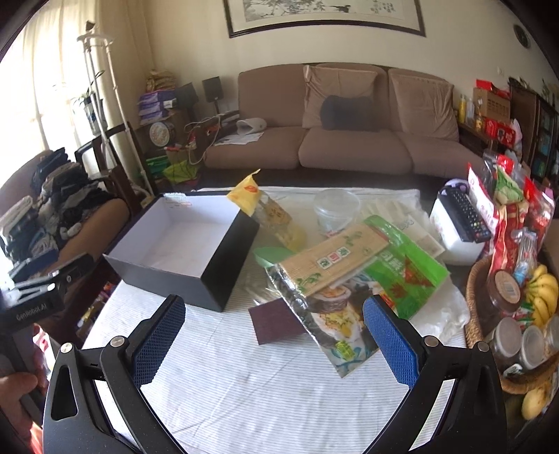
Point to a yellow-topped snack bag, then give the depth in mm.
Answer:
[273,216], 525 mm

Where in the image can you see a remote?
(461, 227)

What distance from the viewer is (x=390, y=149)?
100.7cm

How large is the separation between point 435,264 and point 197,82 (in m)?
2.230

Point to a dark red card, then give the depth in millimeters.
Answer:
(275, 321), 345 millimeters

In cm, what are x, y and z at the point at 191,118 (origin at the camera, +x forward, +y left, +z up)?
(174.1, 79.1, 109.2)

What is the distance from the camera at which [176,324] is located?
9.4 centimetres

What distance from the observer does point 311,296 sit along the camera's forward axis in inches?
12.39

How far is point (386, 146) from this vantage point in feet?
3.351

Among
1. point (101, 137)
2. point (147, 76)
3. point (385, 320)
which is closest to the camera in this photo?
point (385, 320)

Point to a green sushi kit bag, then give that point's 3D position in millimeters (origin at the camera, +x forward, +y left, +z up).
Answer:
(353, 279), at (330, -128, -77)

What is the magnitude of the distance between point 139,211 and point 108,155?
18.84 inches

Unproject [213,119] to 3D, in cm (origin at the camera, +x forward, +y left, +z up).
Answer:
(132.4, 43.3, 79.4)

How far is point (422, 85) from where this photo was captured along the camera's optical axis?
3.319ft

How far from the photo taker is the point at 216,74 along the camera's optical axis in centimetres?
153.2

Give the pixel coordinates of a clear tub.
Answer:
(337,207)

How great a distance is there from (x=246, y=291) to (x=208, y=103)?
1.892 m

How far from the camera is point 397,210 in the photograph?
1.782ft

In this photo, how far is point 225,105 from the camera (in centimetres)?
170.2

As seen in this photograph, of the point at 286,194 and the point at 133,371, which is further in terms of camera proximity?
the point at 286,194

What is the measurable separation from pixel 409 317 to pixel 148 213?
2.305ft

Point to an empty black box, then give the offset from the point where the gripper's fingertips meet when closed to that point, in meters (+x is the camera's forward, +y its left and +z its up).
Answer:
(181,244), offset (0.445, 0.266, 0.003)

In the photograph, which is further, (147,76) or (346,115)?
(147,76)
